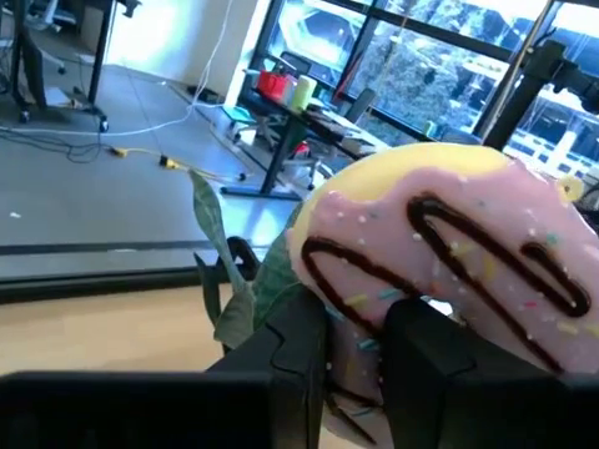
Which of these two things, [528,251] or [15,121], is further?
[15,121]

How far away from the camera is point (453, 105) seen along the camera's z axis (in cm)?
371.5

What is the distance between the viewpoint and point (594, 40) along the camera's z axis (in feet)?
9.591

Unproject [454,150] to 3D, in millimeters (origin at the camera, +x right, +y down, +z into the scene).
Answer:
(34, -16, 89)

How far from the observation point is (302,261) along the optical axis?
0.293 feet

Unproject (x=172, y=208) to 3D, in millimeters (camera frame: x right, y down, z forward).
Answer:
(-866, -106, 2789)

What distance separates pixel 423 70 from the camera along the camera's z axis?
3905 millimetres

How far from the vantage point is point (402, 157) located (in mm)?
89

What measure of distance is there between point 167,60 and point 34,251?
4.167 meters

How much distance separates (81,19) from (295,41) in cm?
247.2

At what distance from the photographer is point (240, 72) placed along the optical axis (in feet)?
18.268

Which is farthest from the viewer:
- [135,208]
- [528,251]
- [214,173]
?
[214,173]

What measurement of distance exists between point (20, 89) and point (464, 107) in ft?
12.322

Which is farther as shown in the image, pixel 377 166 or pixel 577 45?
pixel 577 45

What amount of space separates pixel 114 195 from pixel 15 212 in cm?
61.8

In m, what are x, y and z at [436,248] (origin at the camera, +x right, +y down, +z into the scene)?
(0.029, 0.005, 0.084)

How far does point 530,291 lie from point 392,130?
427.3 centimetres

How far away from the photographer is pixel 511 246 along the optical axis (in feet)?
0.265

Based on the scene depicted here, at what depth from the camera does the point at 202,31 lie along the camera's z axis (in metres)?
5.332

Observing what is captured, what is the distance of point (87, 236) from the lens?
2.140 m

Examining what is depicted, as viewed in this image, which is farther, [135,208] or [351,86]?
[351,86]

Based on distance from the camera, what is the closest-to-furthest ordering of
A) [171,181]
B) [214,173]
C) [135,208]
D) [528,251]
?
[528,251], [135,208], [171,181], [214,173]

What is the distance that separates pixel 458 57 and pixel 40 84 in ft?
11.399
